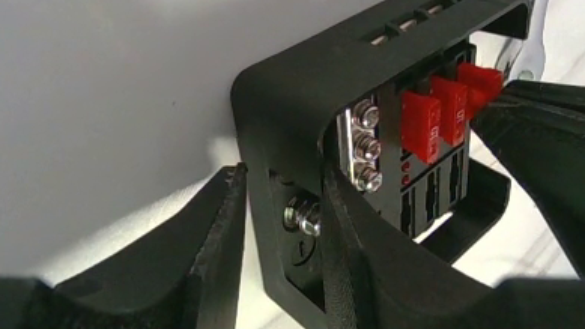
What would you say the width of the red fuse near x=420, y=110 is?
0.010 m
How far back from the lens is the red fuse near x=420, y=110?
0.154 m
